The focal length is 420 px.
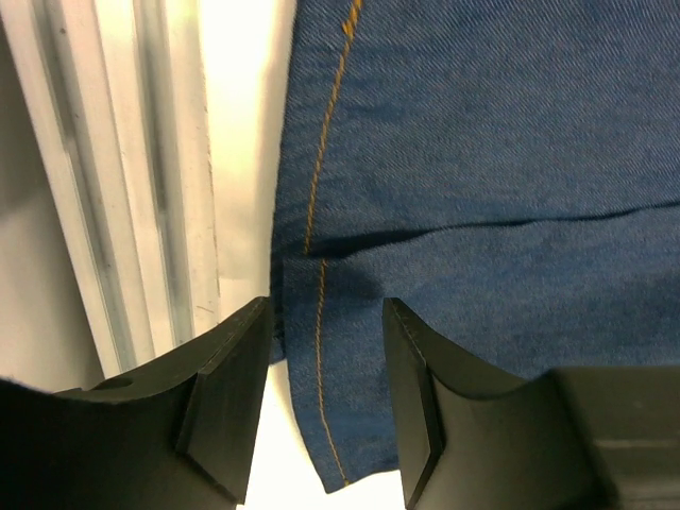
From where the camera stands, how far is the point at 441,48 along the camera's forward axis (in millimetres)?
117

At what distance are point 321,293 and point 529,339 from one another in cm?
10.1

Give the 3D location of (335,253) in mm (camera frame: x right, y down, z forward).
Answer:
(-3, -1, 153)

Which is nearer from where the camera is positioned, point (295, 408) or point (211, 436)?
point (211, 436)

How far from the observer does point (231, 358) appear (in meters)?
0.10

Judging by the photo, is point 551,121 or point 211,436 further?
point 551,121

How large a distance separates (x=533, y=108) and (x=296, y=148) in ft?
0.25

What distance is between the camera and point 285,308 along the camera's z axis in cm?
15.9

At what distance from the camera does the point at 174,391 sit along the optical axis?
2.66 inches

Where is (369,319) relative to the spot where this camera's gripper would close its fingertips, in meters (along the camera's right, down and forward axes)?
(0.016, 0.009, 0.019)

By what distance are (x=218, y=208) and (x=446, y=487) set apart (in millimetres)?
111

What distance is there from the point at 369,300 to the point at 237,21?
0.10m

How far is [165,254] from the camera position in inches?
6.28

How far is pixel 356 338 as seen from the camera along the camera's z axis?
174 mm

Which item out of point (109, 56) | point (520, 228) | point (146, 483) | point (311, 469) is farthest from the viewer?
point (311, 469)

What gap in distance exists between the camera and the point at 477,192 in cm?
14.3

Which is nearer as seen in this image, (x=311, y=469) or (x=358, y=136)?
(x=358, y=136)

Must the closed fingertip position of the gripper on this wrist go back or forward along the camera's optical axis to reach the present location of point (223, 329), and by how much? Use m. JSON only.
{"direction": "back", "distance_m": 0.040}

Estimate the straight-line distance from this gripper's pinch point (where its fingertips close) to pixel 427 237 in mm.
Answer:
43

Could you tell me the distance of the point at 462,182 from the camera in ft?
0.46

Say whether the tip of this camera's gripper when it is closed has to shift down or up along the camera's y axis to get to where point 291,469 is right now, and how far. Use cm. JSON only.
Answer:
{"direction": "down", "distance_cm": 10.6}

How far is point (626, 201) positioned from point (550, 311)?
0.177 feet

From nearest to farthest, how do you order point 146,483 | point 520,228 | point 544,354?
point 146,483
point 520,228
point 544,354

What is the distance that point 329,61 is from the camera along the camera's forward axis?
0.12 m

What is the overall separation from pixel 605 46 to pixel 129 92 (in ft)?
0.47

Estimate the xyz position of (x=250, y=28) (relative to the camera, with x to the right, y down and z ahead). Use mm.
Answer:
(-25, -63, 113)

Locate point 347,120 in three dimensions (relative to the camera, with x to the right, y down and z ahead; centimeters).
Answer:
(0.2, -4.2, 12.7)
